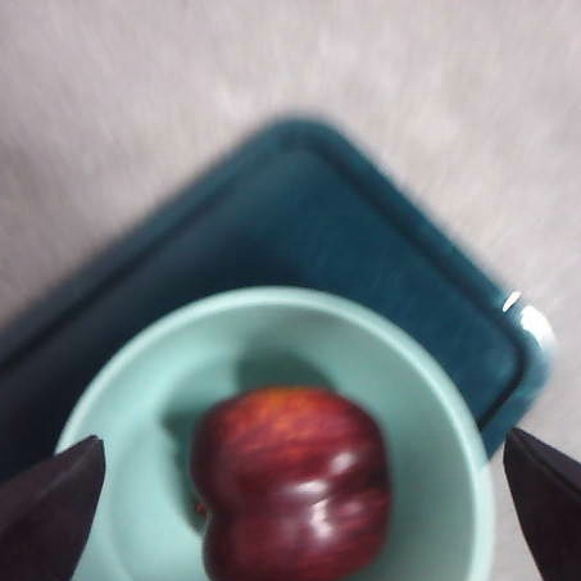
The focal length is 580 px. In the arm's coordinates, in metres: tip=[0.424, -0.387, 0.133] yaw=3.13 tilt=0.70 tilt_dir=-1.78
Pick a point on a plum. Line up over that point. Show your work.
Plum: pixel (293, 494)
Where the gripper would land: (282, 465)
Error right in the image ~ 0.004 m
Error up in the image ~ -0.008 m
Image right, in the arm's axes = (cos(yaw), sin(yaw)) = (cos(3.13), sin(3.13)) = (-1.000, 0.012)
Image up, in the arm's axes = (-sin(yaw), cos(yaw)) = (-0.012, -1.000)
Move = error right * image right + error up * image up = 0.004 * (-1.000, 0.012) + (-0.008) * (-0.012, -1.000) = (-0.004, 0.008) m
New position = tip + move = (0.424, -0.387) + (-0.004, 0.008) = (0.420, -0.379) m
Distance to move = sqrt((-0.004)**2 + 0.008**2) = 0.009 m
Already lined up (within 0.02 m)? 0.009 < 0.02, so yes
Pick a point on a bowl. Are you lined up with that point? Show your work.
Bowl: pixel (439, 423)
Where the gripper would land: (282, 465)
Error right in the image ~ 0.052 m
Error up in the image ~ 0.014 m
Image right, in the arm's axes = (cos(yaw), sin(yaw)) = (cos(3.13), sin(3.13)) = (-1.000, 0.012)
Image up, in the arm's axes = (-sin(yaw), cos(yaw)) = (-0.012, -1.000)
Move = error right * image right + error up * image up = 0.052 * (-1.000, 0.012) + 0.014 * (-0.012, -1.000) = (-0.052, -0.013) m
New position = tip + move = (0.424, -0.387) + (-0.052, -0.013) = (0.372, -0.400) m
Distance to move = sqrt((-0.052)**2 + (-0.013)**2) = 0.054 m
Lined up (within 0.02 m)? 0.054 >= 0.02, so no
